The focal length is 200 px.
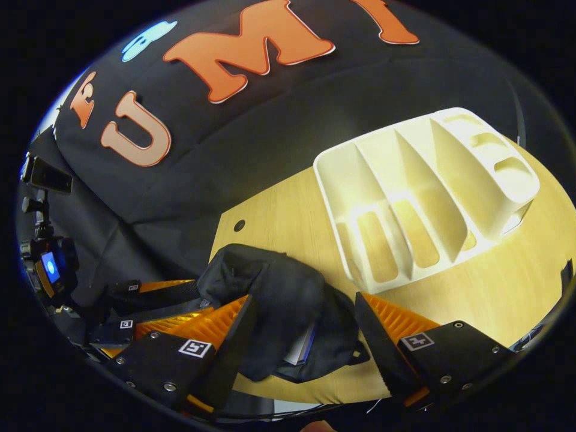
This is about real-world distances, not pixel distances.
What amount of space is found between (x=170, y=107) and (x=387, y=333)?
2.132ft

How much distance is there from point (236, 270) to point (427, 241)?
414 mm

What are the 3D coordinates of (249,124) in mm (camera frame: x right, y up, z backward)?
(-111, 296, -488)

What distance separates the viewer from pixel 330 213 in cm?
27.0

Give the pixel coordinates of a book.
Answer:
(300, 351)

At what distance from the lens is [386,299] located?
0.267 meters

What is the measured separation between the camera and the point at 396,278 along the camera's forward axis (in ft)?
0.925

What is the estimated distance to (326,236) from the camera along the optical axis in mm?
440

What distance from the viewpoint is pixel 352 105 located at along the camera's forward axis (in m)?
0.450

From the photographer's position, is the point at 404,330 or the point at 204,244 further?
the point at 204,244

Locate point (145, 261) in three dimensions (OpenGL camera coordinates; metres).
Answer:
(-0.695, -0.242, -0.724)

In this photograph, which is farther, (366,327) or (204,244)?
(204,244)

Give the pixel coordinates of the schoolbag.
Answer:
[284,300]

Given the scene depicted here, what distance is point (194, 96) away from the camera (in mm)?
373

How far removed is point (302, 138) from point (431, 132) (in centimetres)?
38.1

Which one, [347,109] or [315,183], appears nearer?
[347,109]

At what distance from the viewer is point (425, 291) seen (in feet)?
0.774

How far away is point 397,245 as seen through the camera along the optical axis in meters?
0.319

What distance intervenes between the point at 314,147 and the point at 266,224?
12.71 inches
